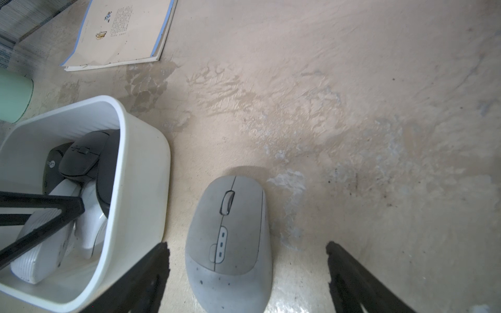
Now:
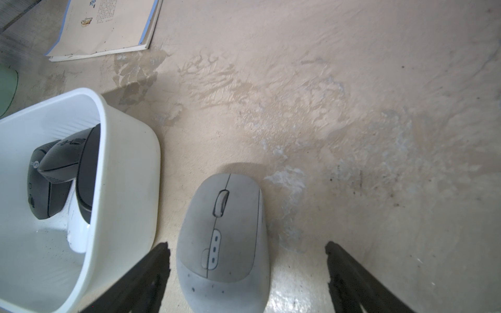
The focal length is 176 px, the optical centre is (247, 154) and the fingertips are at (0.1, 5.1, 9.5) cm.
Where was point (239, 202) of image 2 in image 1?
[244, 202]
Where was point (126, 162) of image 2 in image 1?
[141, 164]
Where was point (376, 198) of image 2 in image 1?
[371, 199]
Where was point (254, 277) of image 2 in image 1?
[257, 271]
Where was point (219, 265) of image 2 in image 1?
[226, 259]
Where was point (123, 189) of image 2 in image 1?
[137, 190]
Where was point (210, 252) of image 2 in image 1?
[217, 247]
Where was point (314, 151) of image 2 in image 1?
[313, 156]
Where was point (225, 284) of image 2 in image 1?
[231, 277]
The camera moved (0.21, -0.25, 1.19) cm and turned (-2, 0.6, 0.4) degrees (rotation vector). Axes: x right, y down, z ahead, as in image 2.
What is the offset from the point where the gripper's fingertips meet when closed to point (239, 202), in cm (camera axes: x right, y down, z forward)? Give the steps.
In image 1: (244, 202)
Lens distortion: small
Without the rotation = (244, 202) rotated by (2, -0.6, -0.4) degrees = (243, 195)
Shift in y = 195 − 202 = -7 px, too small to triangulate
Estimated depth ≈ 12.8 cm
Right of the camera ≈ -0.6 cm
Down from the camera ≈ 3.2 cm
From the fingertips = (right, down, depth) − fingertips = (-0.6, 3.2, 12.8) − (0.1, 5.1, 9.5) = (-0.7, -1.9, 3.3) cm
Between the fingers? no
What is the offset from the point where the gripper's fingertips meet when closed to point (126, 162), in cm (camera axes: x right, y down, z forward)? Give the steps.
In image 1: (141, 164)
Lens distortion: small, but non-square pixels can throw off triangulation
Estimated depth ≈ 14.0 cm
Right of the camera = (x − centre x) × depth / focal length = (126 − 247) × 14.0 / 176 = -9.6 cm
Down from the camera = (y − centre y) × depth / focal length = (162 − 154) × 14.0 / 176 = 0.6 cm
From the fingertips = (right, down, depth) − fingertips = (-9.6, 0.6, 14.0) − (0.1, 5.1, 9.5) = (-9.7, -4.5, 4.5) cm
Between the fingers? no
